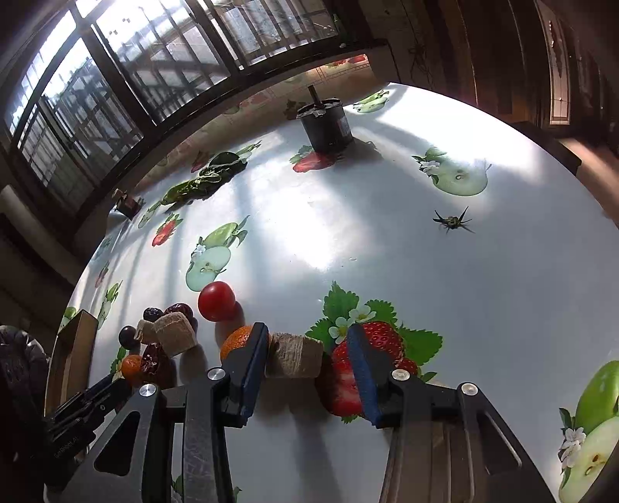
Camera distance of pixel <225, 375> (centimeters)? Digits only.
7.6

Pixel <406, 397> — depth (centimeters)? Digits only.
6.3

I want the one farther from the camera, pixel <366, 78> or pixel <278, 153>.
pixel <366, 78>

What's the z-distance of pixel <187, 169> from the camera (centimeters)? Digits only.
53.1

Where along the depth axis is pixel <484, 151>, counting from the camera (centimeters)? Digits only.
15.1

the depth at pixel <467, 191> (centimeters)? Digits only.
15.5

